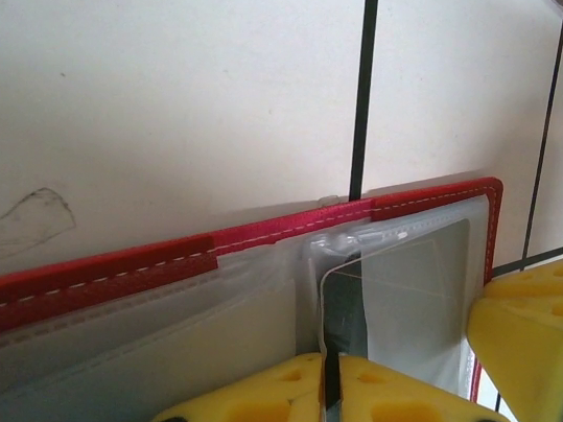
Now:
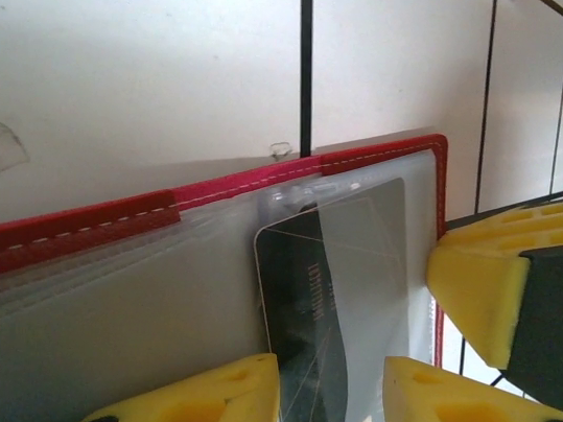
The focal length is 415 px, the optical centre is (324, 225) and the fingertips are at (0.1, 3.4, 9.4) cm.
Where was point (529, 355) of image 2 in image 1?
out of view
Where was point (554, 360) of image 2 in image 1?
out of view
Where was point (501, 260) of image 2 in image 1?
[556, 331]
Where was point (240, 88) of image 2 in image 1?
[293, 138]
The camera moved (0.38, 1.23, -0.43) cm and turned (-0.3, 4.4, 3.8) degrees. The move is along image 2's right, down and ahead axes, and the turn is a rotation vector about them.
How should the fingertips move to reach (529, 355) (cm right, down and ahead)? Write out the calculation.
Match in image 1: out of view, so can't triangulate
Estimated depth ≈ 10.8 cm
Right of the camera = (x - centre x) · depth / focal length = (529 - 324) · 10.8 / 415 = 5.3 cm
Down from the camera = (y - centre y) · depth / focal length = (355 - 225) · 10.8 / 415 = 3.4 cm
Offset = (right, down, depth) - fingertips = (5.3, 3.4, 10.8) - (0.1, 3.4, 9.4) = (5.2, 0.0, 1.4) cm
Would the fingertips close on that exact spot? no
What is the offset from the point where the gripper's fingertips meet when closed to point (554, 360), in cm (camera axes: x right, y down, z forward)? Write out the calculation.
Match in image 1: out of view, so can't triangulate
Estimated depth ≈ 10.6 cm
Right of the camera = (x - centre x) · depth / focal length = (554 - 324) · 10.6 / 415 = 5.9 cm
Down from the camera = (y - centre y) · depth / focal length = (360 - 225) · 10.6 / 415 = 3.4 cm
Offset = (right, down, depth) - fingertips = (5.9, 3.4, 10.6) - (0.1, 3.4, 9.4) = (5.8, 0.0, 1.2) cm
Would the fingertips close on that exact spot? no
